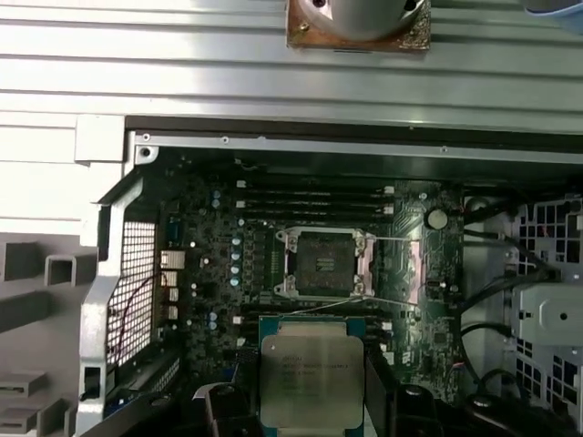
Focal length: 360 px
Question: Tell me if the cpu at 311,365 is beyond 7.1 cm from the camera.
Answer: yes

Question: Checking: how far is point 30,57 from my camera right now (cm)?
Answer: 40.1 cm

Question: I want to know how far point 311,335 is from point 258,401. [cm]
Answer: 3.4 cm

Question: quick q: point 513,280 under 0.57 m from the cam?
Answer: yes

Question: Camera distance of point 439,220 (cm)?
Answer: 36.7 cm

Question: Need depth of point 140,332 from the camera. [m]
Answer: 0.309 m

